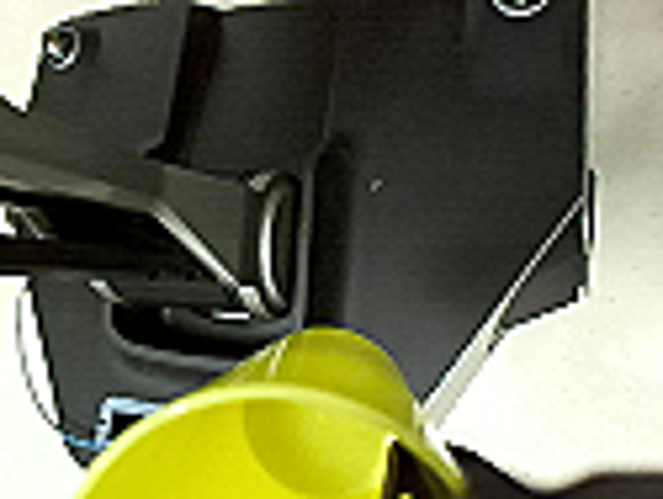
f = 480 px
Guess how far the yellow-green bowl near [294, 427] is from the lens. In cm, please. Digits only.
16.7

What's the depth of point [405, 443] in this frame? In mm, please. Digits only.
113

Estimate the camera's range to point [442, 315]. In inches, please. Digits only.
15.5

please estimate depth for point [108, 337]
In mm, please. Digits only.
474

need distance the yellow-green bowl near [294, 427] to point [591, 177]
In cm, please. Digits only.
34.2

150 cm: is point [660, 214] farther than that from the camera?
no

